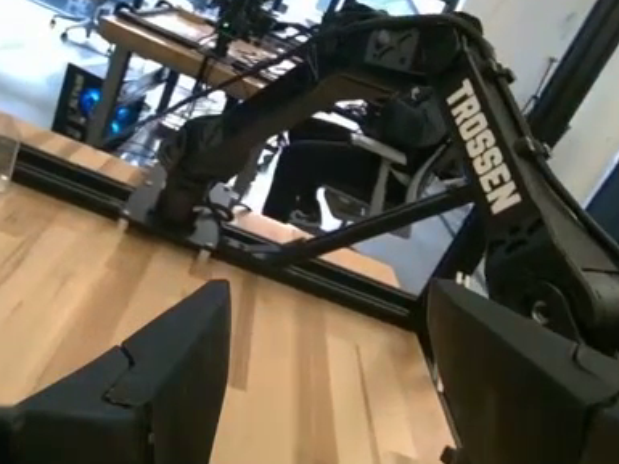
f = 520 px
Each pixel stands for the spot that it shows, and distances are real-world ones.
The segment joining the point at 513,29 and the point at 539,281 has a length of 421.4 centimetres.
When the point at 539,281 and the point at 510,455 are compared by distance to the camera, the closer is the point at 510,455.
Along the camera's viewing axis, the point at 500,23 is 393.0 centimetres out.
In this image, the depth of the point at 417,379 is roughly 62.6 centimetres.
The camera is separated from the point at 343,93 by 45.9 centimetres.
The real-world distance between the point at 510,455 and the point at 597,153 is approximately 415.7 centimetres.
The Euclidean distance from the point at 417,379 to the point at 500,23 measures 396.6 centimetres.
Along the camera's viewing axis, the point at 513,29 is 393.7 centimetres out.
